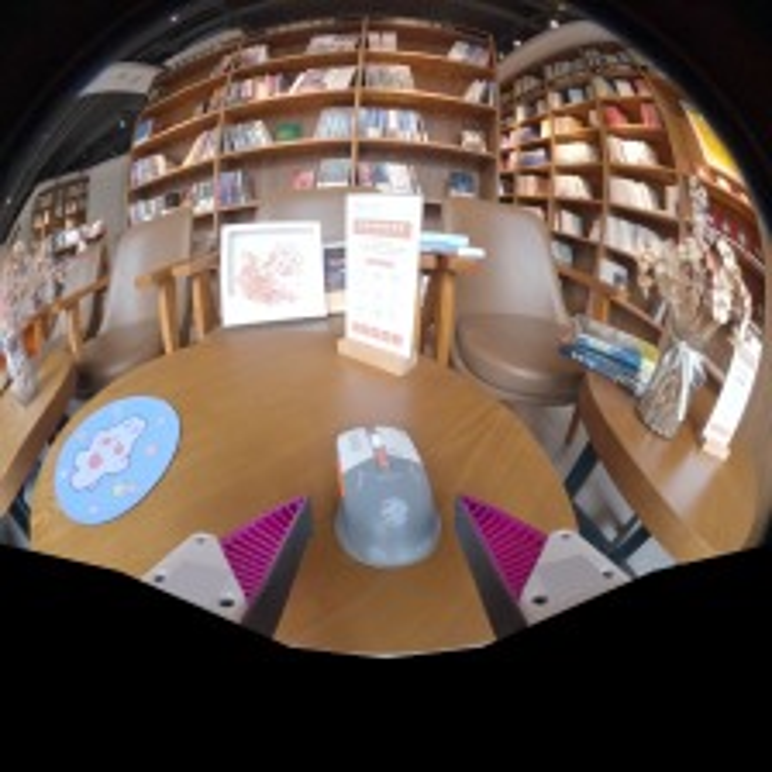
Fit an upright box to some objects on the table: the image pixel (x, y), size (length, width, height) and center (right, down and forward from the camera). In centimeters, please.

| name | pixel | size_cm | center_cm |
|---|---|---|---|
| gray computer mouse | [387, 515] | [11.4, 6.5, 4.0] | [-0.5, 7.2, 20.3] |

